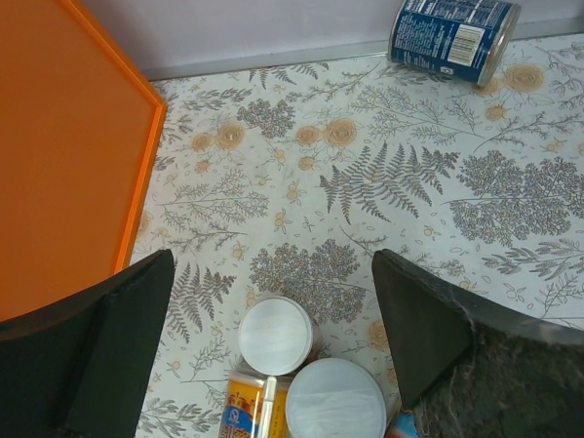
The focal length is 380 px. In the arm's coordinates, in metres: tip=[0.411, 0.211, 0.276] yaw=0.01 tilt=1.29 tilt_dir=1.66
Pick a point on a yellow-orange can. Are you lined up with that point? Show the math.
Yellow-orange can: pixel (240, 422)
Spot straight below the gripper: (347, 330)
Gap right in the picture ≈ -0.088 m
Gap up in the picture ≈ -0.079 m
Picture right, in the arm's axes = (cos(yaw), sin(yaw)) = (cos(0.01), sin(0.01)) = (1.000, 0.010)
Picture up, in the arm's axes = (-sin(yaw), cos(yaw)) = (-0.010, 1.000)
Move = gap right · picture right + gap up · picture up = -0.088 · (1.000, 0.010) + (-0.079) · (-0.010, 1.000) = (-0.087, -0.080) m
New position = tip + move = (0.411, 0.211) + (-0.087, -0.080) = (0.324, 0.131) m
Distance to move = √((-0.087)² + (-0.080)²) = 0.118 m
Lined up (within 0.02 m)? 0.118 ≥ 0.02, so no
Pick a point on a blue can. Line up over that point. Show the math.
Blue can: pixel (446, 32)
Spot straight below the gripper: (347, 330)
Gap right in the picture ≈ 0.134 m
Gap up in the picture ≈ 0.286 m
Picture right, in the arm's axes = (cos(yaw), sin(yaw)) = (cos(0.01), sin(0.01)) = (1.000, 0.010)
Picture up, in the arm's axes = (-sin(yaw), cos(yaw)) = (-0.010, 1.000)
Move = gap right · picture right + gap up · picture up = 0.134 · (1.000, 0.010) + 0.286 · (-0.010, 1.000) = (0.131, 0.287) m
New position = tip + move = (0.411, 0.211) + (0.131, 0.287) = (0.542, 0.498) m
Distance to move = √(0.131² + 0.287²) = 0.315 m
Already lined up (within 0.02 m)? 0.315 ≥ 0.02, so no
